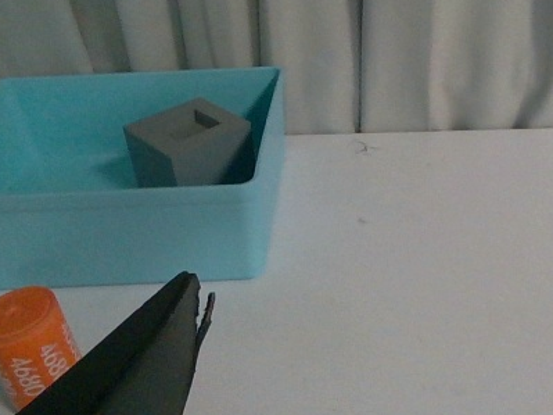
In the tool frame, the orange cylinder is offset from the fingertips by 20.7 cm left, 18.8 cm down and 15.2 cm forward.
